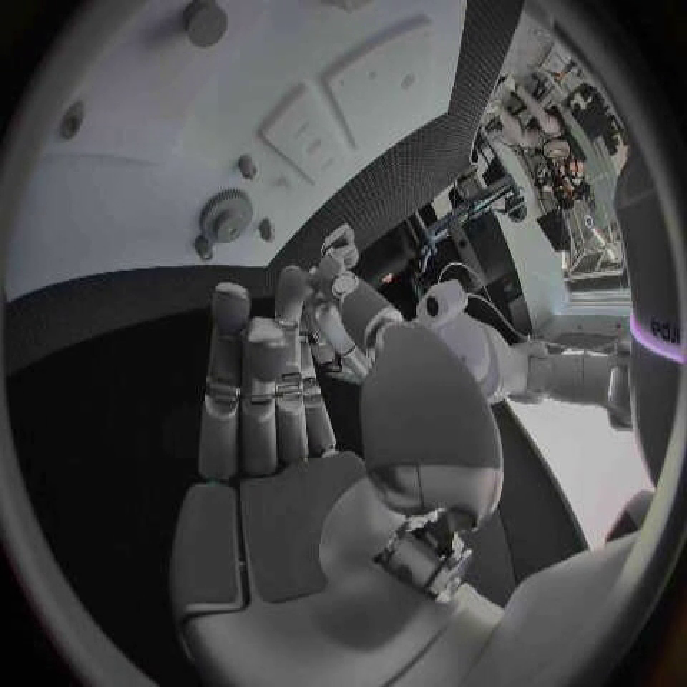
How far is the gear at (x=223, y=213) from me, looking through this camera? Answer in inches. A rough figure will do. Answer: approximately 6 inches
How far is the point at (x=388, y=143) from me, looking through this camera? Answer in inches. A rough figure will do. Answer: approximately 8 inches
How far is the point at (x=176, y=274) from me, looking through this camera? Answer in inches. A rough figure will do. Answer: approximately 8 inches
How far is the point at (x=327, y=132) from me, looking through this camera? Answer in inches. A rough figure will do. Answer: approximately 6 inches
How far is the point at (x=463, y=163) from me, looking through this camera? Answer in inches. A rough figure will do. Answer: approximately 14 inches
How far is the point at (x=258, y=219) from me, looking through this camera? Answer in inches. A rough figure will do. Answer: approximately 9 inches
